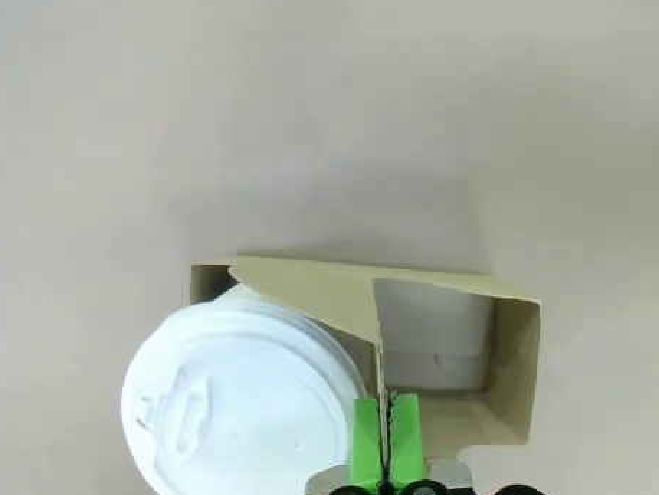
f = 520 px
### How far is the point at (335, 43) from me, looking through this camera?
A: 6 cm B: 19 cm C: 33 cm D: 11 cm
C

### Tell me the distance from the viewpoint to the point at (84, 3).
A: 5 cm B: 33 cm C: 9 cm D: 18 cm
B

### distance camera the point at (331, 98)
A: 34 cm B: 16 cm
A

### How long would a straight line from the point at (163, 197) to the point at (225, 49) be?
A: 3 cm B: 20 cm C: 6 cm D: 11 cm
D

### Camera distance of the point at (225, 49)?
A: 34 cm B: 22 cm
A

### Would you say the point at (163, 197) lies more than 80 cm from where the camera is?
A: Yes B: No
B

